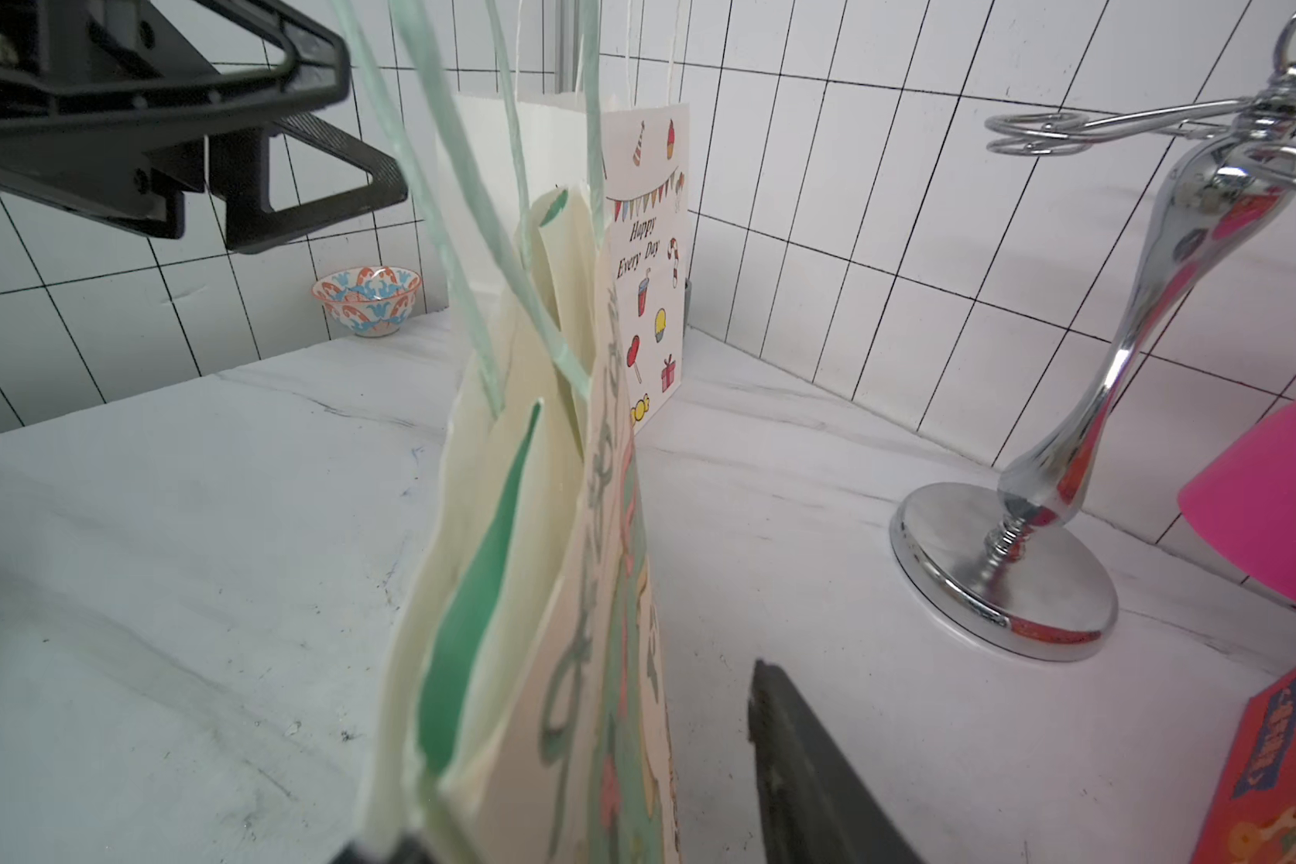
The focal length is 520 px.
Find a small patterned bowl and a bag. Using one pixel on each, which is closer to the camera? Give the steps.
Small patterned bowl: pixel (367, 297), depth: about 65.8 cm
Bag: pixel (522, 765), depth: about 4.4 cm
Depths: 4.4 < 65.8
Closer: bag
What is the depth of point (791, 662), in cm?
33.3
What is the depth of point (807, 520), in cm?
43.5
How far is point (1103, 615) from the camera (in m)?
0.349
